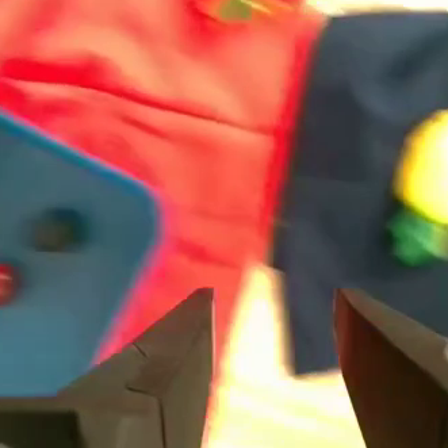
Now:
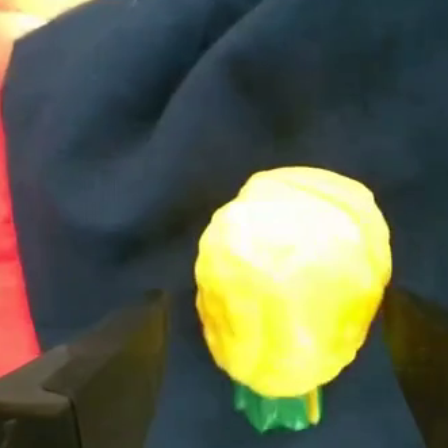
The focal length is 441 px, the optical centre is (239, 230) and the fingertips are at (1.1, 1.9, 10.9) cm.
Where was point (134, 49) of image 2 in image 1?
[409, 38]
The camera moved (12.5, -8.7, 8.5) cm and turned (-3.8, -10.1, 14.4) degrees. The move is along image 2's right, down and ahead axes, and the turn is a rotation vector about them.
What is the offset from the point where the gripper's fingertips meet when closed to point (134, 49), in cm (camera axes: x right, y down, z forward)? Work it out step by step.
Same point in image 1: (409, 38)
Lens distortion: small
Without the rotation = (409, 38) rotated by (3.8, 10.1, -14.4) degrees = (447, -67)
Parallax in x = 447 − 134 = 313 px
Pixels from centre = 447 − 239 = 208 px
Depth = (focal length × move right − pixels from centre × move ahead) ÷ parallax = (441 × 12.5 − 208 × 8.5) ÷ 313 = (5512.5 − 1768) ÷ 313 = 3744.5 ÷ 313 = 12.0 cm
Right of the camera = (x − centre x) × depth ÷ focal length = (134 − 239) × 12.0 ÷ 441 = -2.9 cm
Down from the camera = (y − centre y) × depth ÷ focal length = (49 − 230) × 12.0 ÷ 441 = -4.9 cm
From the fingertips = (right, down, depth) − fingertips = (-2.9, -4.9, 12.0) − (1.1, 1.9, 10.9) = (-4.0, -6.8, 1.1) cm
Is that point where the fingertips would close? no
